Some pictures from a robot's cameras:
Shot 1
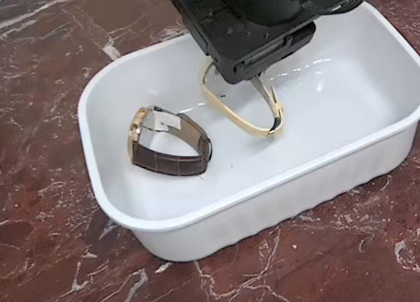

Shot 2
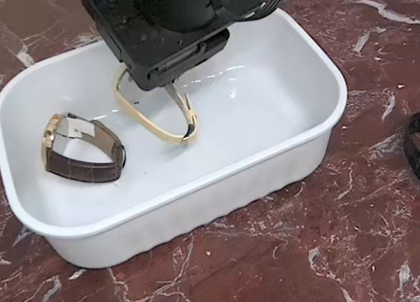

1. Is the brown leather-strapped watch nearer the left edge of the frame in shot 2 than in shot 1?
Yes
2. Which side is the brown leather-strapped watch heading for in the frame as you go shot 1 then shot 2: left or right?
Left
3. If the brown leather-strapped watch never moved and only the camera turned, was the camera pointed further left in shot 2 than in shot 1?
No
